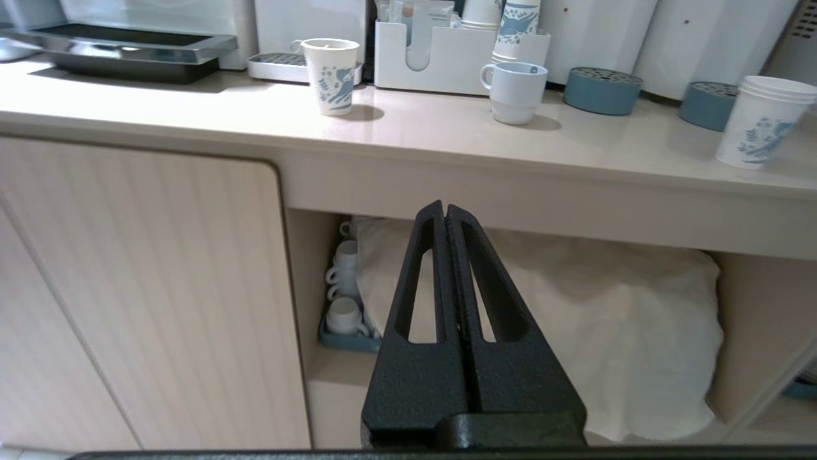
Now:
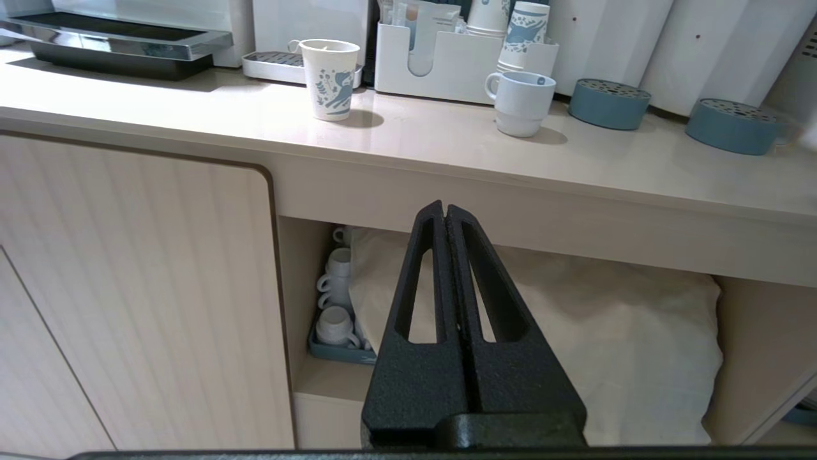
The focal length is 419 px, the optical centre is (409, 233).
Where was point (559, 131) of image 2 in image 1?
[554, 118]
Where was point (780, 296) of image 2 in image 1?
[777, 272]
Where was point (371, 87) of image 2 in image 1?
[371, 83]
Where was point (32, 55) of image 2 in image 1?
[50, 65]
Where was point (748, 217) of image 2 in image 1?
[737, 193]
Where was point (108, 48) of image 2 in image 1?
[120, 56]
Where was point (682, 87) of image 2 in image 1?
[673, 72]
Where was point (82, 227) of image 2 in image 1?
[102, 225]
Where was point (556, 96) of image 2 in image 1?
[550, 85]
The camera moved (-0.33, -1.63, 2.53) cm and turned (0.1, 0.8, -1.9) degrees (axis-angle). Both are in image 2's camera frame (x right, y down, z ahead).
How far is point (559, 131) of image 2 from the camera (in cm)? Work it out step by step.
In image 1: (554, 118)
Lens distortion: small
With the camera's turn undone = (554, 118) rotated by (-0.1, -0.8, 1.9) degrees = (551, 124)
Shift in x = 551 − 559 = -8 px, too small to triangulate
Estimated depth ≈ 62.6 cm
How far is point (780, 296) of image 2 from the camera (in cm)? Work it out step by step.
In image 1: (777, 272)
Lens distortion: small
With the camera's turn undone = (777, 272) rotated by (-0.1, -0.8, 1.9) degrees = (765, 284)
Shift in x = 765 − 780 = -15 px
Pixels from centre = 765 − 409 = 356 px
Depth = (focal length × move right − pixels from centre × move ahead) / shift = (419 × (-0.33) − 356 × 2.53) / (-15) = (-138.27 − 900.68) / (-15) = -1038.95 / (-15) = 69.3 cm
